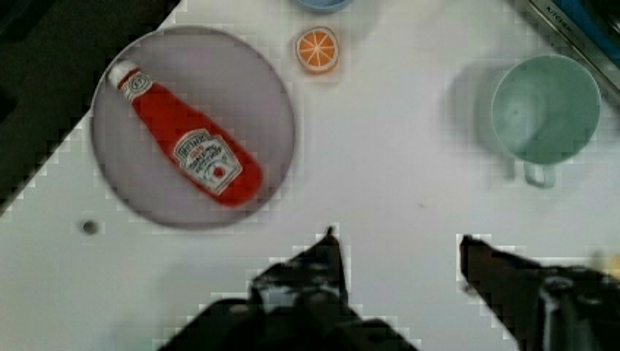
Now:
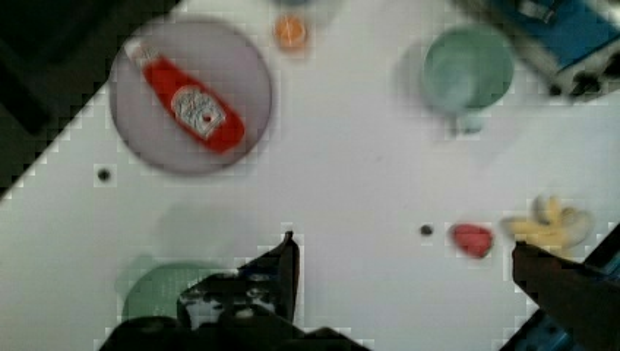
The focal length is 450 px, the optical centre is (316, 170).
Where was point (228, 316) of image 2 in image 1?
on the gripper
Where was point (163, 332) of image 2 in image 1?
on the gripper
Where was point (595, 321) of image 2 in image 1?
on the gripper
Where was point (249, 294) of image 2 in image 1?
on the gripper
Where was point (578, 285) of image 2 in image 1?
on the gripper
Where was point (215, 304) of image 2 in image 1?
on the gripper
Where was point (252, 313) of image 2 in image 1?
on the gripper
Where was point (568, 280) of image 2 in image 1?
on the gripper
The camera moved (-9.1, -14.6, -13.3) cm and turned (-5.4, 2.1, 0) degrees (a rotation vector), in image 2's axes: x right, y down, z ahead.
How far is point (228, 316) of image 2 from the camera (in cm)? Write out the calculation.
Same point in image 1: it moves with the camera, so can't triangulate
Estimated depth ≈ 9.8 cm
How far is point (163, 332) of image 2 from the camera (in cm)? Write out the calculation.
Same point in image 1: it moves with the camera, so can't triangulate
Estimated depth ≈ 9.0 cm
